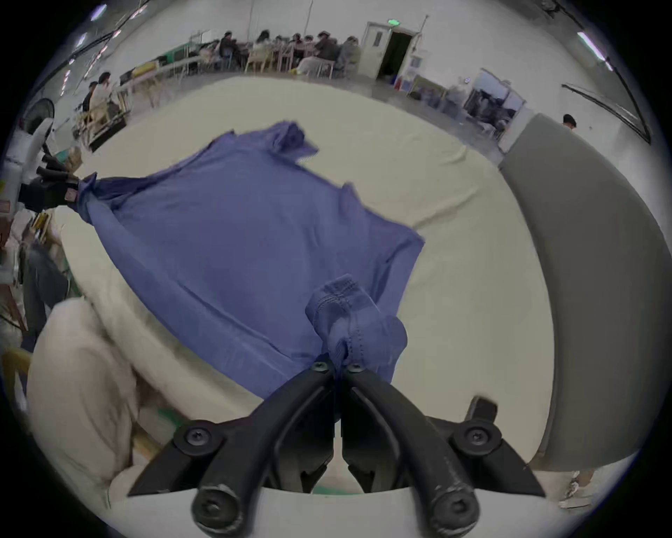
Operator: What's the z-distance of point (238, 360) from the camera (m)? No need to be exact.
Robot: About 0.19 metres
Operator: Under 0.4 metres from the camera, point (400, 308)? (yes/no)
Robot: Yes
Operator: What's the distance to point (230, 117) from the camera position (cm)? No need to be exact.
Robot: About 49 centimetres
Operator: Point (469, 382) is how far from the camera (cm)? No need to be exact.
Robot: About 24 centimetres
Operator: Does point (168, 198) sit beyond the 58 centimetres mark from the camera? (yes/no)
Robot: No
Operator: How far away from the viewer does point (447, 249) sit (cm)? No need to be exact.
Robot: About 36 centimetres
